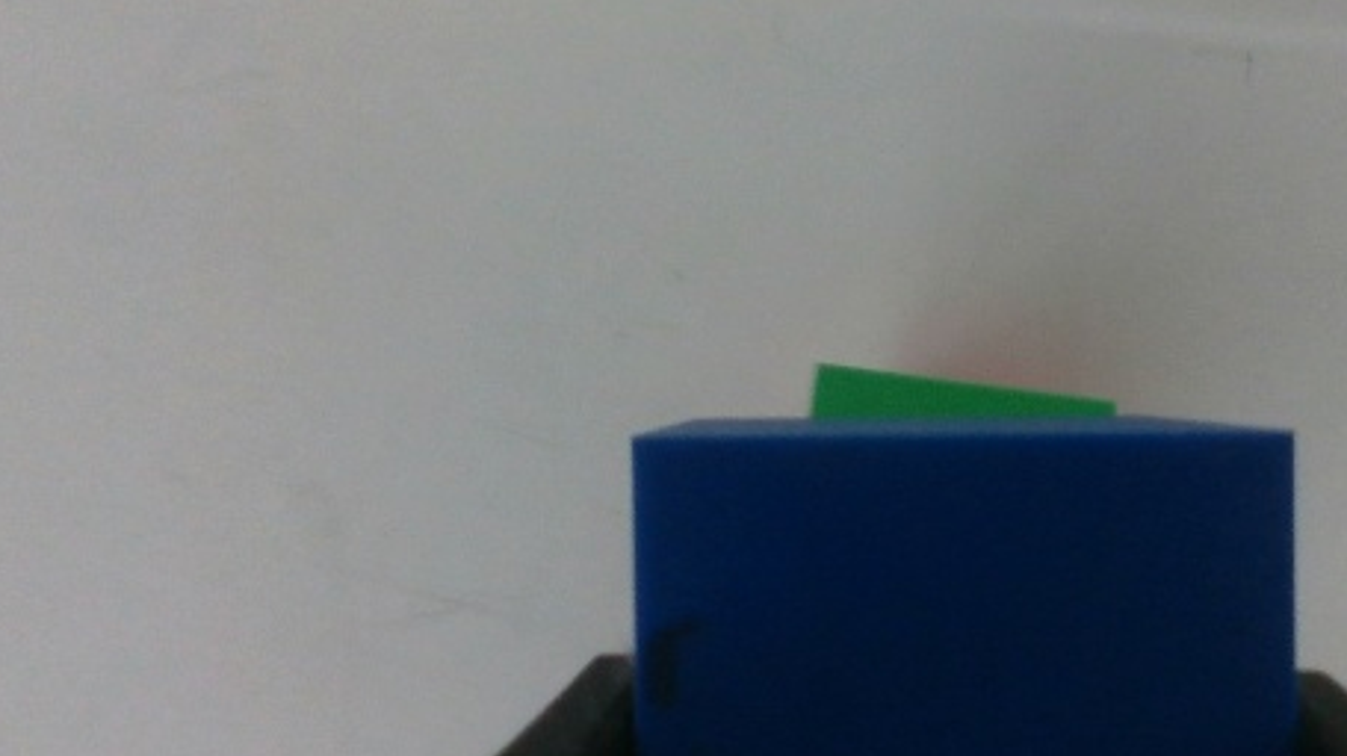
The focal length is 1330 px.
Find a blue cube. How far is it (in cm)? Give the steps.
Position in the image: (970, 704)
Edge pixels: (639, 677), (1295, 677)
Size in pixels = 1295 - 639 = 656 px
Physical size: about 5.1 cm
Depth = focal length * physical size / size in pixels = 1330 * 5.1 / 656 = 10.3 cm
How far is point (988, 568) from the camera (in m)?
0.10
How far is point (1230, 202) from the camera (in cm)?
31.4
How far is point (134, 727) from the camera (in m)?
0.31
